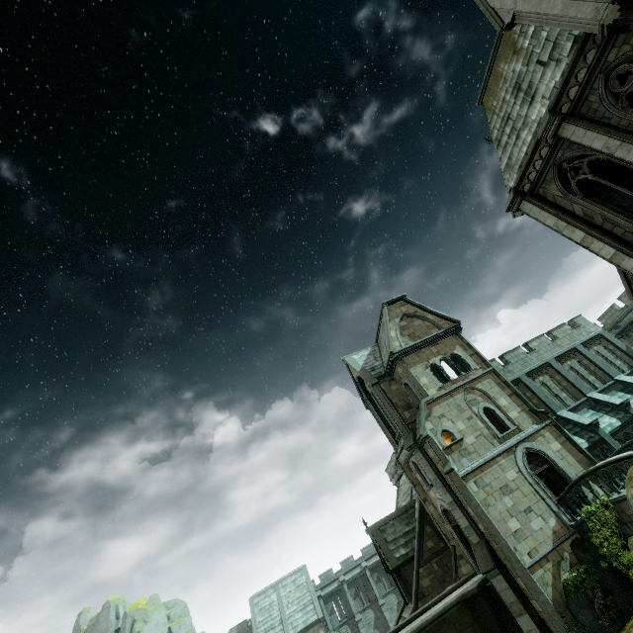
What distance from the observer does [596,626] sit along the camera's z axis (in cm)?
1348

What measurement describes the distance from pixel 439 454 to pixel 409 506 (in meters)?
11.9

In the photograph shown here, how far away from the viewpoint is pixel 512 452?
1894 cm

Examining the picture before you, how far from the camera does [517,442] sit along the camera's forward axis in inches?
755

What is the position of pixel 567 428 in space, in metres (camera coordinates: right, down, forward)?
(17.44, 7.81, 22.02)

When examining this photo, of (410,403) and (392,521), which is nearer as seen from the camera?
(410,403)

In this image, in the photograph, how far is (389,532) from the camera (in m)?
26.3

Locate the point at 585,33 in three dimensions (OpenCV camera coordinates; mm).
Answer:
(9565, -10093, 11273)

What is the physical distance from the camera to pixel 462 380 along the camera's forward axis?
22422mm

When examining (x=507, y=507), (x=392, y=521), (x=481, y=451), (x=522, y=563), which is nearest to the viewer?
(x=522, y=563)

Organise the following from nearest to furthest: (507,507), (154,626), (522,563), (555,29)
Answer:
(555,29), (522,563), (507,507), (154,626)

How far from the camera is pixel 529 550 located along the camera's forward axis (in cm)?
1587

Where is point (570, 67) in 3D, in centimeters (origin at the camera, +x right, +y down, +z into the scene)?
(961, -943, 1199)

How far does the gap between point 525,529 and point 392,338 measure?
13.4 meters

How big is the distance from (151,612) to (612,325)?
211 ft

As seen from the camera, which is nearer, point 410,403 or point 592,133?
point 592,133

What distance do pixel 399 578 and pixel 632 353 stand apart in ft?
84.9

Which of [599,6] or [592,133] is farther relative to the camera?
[592,133]

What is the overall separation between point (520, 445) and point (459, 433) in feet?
11.3

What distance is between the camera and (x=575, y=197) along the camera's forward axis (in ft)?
45.3

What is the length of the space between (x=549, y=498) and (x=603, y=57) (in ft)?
66.4

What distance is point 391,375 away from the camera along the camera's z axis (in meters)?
25.3

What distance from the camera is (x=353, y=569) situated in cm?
4638
